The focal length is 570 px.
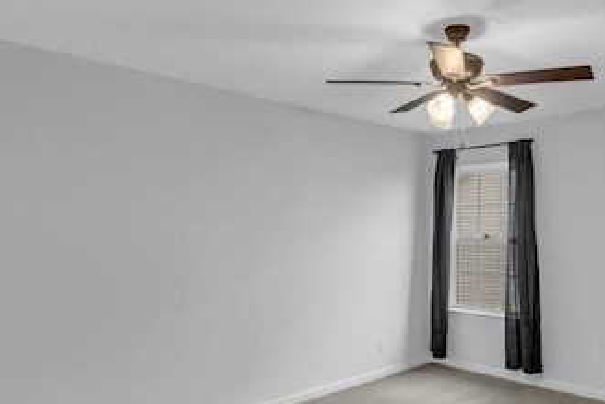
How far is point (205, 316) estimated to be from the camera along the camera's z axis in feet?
13.6

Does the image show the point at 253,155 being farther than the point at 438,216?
No

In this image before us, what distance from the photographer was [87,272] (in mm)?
3647

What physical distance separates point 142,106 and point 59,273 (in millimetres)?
1147

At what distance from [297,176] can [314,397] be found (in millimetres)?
1814

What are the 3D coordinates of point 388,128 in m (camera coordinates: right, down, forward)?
(0.83, -0.69, 5.39)

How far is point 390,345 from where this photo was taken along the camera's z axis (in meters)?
5.34

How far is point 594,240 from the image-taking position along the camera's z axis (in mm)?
4351

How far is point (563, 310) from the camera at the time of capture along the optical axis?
453cm

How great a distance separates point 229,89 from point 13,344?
209cm

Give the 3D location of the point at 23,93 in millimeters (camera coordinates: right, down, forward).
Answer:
(-1490, -586, 3461)

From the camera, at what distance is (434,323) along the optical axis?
18.1ft

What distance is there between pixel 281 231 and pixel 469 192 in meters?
2.07

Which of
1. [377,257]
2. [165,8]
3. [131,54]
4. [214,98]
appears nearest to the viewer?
[165,8]

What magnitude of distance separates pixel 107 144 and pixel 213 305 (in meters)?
1.28

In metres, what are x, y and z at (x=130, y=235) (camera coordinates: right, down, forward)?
(-1.05, 0.22, 3.82)

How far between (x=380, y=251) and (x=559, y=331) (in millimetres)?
1741

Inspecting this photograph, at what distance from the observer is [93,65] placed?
12.2 feet

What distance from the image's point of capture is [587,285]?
14.4ft

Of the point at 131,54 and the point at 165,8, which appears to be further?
the point at 131,54

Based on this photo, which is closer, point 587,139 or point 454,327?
point 587,139

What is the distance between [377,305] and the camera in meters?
5.24

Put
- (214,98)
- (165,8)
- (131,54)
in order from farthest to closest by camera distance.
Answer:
(214,98)
(131,54)
(165,8)
